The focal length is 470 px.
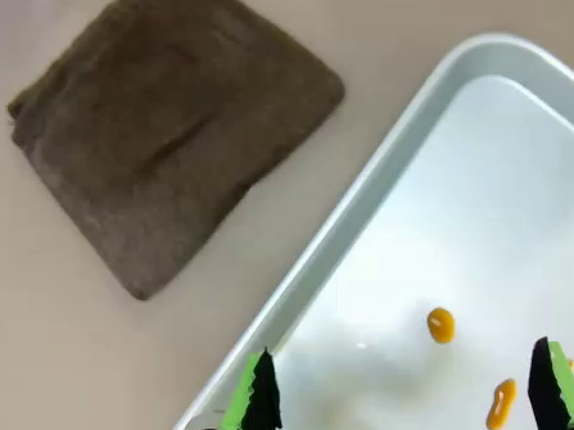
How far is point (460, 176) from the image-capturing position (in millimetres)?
249

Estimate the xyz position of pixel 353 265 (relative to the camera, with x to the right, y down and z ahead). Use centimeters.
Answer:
(3.5, 2.6, 24.4)

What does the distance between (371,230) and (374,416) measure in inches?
3.95

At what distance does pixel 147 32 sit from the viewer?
26.8 centimetres

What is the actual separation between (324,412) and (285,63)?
19.5 centimetres

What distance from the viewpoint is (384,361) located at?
235 millimetres

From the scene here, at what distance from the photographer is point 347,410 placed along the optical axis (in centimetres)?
23.2

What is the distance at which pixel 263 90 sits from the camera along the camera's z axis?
25.7 cm

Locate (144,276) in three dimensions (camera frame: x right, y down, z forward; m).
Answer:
(-0.078, 0.033, 0.246)

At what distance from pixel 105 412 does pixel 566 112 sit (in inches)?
12.88

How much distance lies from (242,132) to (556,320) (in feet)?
0.68

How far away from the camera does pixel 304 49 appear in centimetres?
26.1

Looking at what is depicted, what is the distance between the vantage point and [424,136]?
0.25 meters

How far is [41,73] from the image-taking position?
279 millimetres

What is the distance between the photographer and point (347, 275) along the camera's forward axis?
0.800 feet

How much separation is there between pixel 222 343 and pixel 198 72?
153mm

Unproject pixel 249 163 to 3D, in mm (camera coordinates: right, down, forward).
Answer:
(-20, -28, 253)

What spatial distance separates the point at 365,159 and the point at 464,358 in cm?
12.2
